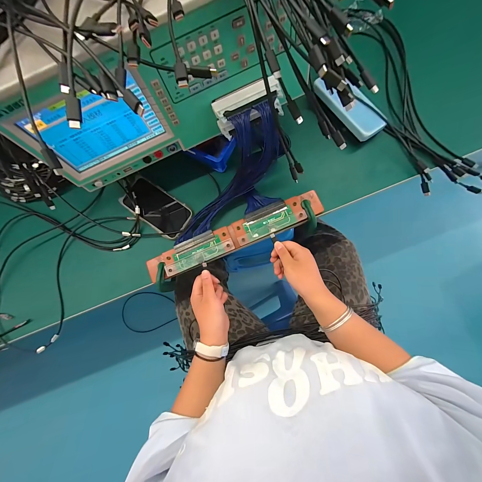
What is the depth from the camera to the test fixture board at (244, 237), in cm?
43.4
